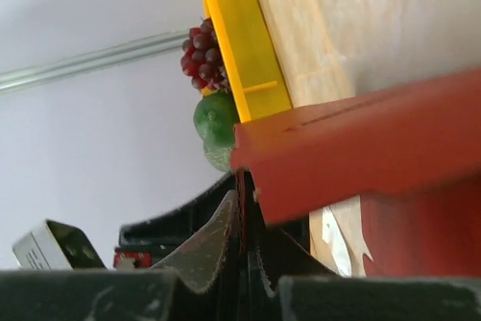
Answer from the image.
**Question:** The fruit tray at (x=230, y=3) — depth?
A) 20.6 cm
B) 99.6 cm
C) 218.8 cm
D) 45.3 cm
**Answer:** D

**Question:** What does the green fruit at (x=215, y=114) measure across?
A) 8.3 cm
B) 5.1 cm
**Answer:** B

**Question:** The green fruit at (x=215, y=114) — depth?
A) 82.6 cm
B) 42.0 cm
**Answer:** B

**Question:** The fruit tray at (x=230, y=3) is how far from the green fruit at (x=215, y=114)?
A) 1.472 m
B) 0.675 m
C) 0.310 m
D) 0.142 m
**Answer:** D

